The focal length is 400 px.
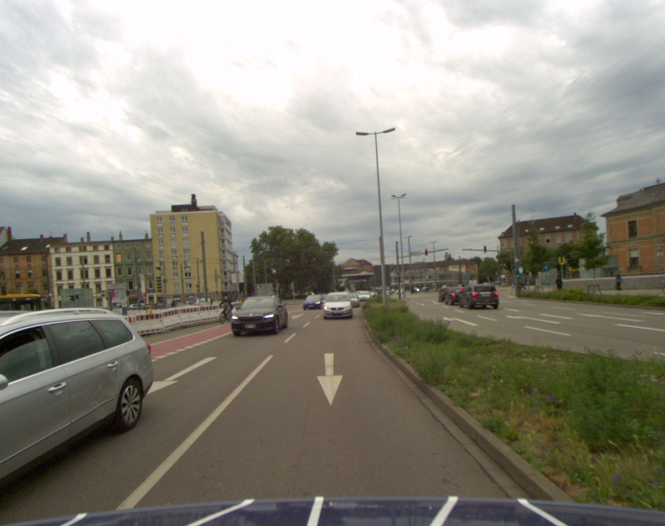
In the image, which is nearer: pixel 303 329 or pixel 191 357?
pixel 191 357

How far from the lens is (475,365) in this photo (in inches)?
330

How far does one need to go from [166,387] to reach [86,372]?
154 inches

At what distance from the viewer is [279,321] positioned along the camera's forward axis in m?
16.6

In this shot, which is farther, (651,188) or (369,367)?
(651,188)

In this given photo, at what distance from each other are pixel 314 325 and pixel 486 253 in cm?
3361

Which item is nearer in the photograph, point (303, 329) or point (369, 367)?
point (369, 367)

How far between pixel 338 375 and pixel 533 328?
390 inches

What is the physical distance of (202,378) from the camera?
26.8 feet

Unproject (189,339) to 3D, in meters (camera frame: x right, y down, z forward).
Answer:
(-6.08, 3.26, 16.31)

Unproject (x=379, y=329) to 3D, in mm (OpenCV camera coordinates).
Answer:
(1447, 2135, 12499)

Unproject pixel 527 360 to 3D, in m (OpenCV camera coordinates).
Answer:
(4.12, 2.09, 8.41)

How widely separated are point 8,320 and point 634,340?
2822 cm

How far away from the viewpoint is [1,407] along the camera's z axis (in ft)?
8.81

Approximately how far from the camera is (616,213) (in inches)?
2420

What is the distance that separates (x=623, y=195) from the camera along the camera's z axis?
209 feet

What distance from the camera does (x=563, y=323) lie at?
16674 millimetres

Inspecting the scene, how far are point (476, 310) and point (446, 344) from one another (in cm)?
1669

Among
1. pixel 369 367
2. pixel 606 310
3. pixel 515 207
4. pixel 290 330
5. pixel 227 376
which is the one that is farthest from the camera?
pixel 515 207

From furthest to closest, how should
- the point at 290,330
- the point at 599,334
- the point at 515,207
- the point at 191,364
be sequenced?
the point at 515,207, the point at 290,330, the point at 599,334, the point at 191,364

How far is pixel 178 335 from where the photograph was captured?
18.8 m

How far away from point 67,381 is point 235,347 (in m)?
9.91

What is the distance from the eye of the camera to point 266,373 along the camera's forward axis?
8516 mm
